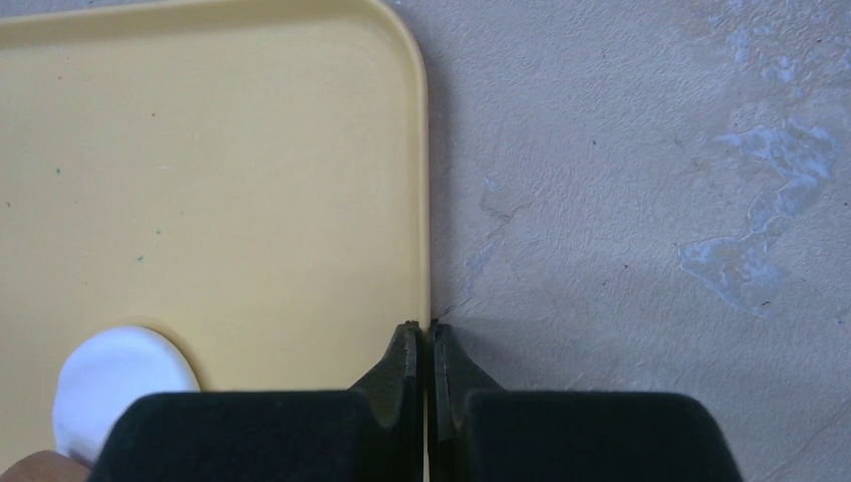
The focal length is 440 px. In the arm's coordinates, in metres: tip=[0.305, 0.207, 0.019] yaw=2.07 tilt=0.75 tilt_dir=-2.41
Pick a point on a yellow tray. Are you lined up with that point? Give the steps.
Yellow tray: at (214, 170)
Spot straight below the gripper: (431, 320)
Error right in the image: about -0.081 m
Error up in the image: about 0.053 m
Image right, in the arm's axes = (cos(yaw), sin(yaw)) = (cos(2.07), sin(2.07)) = (-0.479, 0.878)
Image up, in the arm's axes = (-sin(yaw), cos(yaw)) = (-0.878, -0.479)
Move = error right * image right + error up * image up = -0.081 * (-0.479, 0.878) + 0.053 * (-0.878, -0.479) = (-0.008, -0.097) m
Target = tip + move = (0.305, 0.207) + (-0.008, -0.097) = (0.297, 0.110) m
Length of the move = sqrt((-0.008)^2 + (-0.097)^2) = 0.097 m
Lined up (within 0.02 m)? 0.097 >= 0.02, so no
